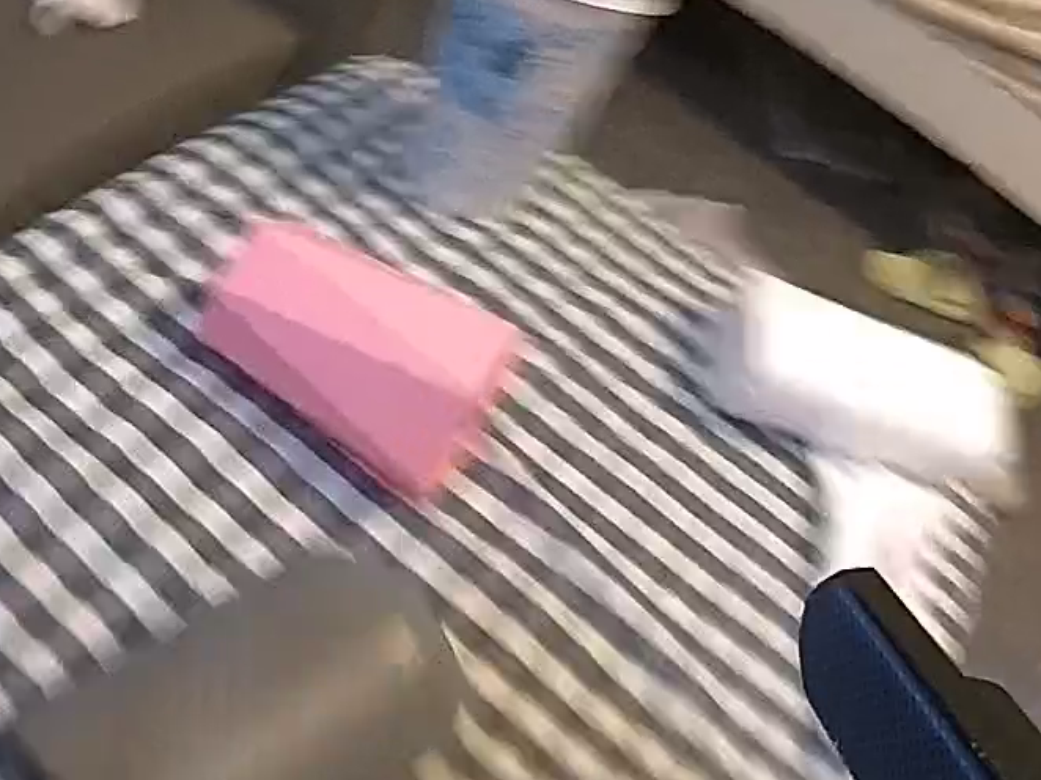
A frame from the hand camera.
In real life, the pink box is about 3.8 in long.
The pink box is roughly 2.2 in across.
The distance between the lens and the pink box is 11.7 in.
